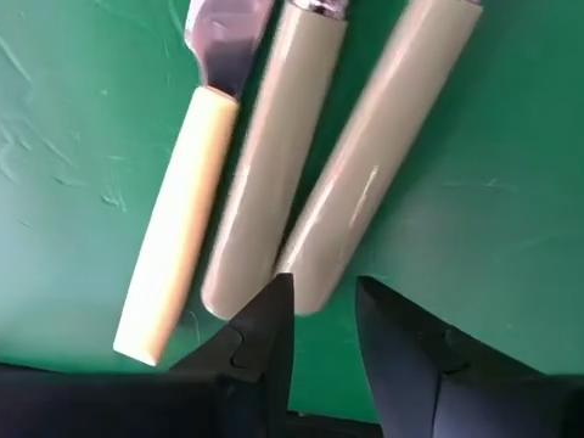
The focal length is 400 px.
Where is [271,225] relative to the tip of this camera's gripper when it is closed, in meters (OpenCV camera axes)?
(-0.015, -0.018, 0.001)

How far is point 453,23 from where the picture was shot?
0.258 ft

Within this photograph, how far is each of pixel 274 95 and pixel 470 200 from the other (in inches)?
2.29

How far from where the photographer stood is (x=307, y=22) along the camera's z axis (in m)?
0.084

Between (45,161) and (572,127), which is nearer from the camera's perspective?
(572,127)

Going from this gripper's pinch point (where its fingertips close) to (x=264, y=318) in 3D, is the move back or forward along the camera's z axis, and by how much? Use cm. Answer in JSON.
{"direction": "back", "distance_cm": 3.2}

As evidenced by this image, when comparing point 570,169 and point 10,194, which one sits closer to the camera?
point 570,169

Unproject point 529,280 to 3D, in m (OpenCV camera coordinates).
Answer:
(0.071, 0.018, 0.117)

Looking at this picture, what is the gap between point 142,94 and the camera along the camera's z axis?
0.339ft

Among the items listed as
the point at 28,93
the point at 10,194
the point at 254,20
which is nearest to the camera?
the point at 254,20

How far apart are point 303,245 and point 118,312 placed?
0.095 metres

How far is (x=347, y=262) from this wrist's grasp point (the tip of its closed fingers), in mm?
12

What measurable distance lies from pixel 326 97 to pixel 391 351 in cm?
5.9

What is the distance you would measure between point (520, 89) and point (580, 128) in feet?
0.057

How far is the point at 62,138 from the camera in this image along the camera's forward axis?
4.57 inches

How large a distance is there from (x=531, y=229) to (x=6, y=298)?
0.665 ft

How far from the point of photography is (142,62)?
3.87 inches

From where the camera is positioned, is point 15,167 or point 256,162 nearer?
point 256,162

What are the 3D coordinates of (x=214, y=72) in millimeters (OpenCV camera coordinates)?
(-18, -35, 94)

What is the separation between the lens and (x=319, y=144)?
0.337ft

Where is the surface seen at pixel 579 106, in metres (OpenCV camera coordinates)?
(0.064, -0.025, 0.087)

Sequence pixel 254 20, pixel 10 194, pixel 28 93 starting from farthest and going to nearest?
pixel 10 194 > pixel 28 93 > pixel 254 20

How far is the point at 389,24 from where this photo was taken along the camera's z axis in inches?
3.33

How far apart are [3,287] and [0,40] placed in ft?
0.363

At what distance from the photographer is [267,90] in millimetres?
93

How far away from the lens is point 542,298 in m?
0.120

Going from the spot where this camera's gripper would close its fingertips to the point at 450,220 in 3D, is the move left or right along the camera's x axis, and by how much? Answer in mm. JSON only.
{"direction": "right", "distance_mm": 35}
